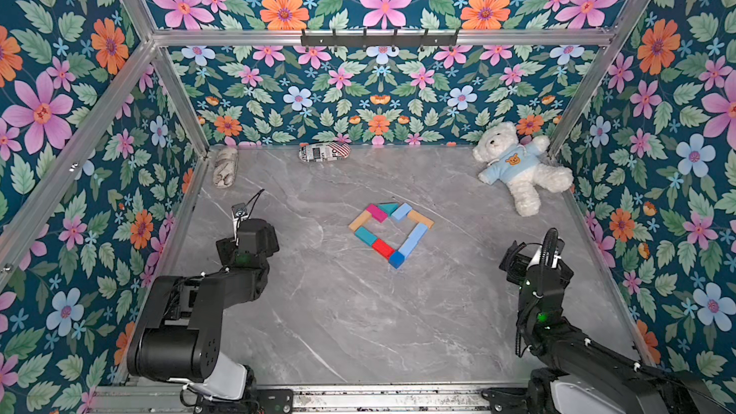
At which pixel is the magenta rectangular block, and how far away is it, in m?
(377, 213), 1.050 m
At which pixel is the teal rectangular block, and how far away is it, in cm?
(363, 233), 101.7 cm
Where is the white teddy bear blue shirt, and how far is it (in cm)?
(512, 160), 107.1 cm
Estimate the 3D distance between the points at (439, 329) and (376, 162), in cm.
54.1
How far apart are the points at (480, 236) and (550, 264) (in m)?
0.28
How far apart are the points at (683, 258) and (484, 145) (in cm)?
54.1
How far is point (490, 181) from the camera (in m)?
1.11
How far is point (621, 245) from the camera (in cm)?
96.3
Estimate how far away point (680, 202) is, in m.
0.79
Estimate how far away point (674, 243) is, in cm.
80.8
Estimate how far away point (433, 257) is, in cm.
97.3
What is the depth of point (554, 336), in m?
0.64
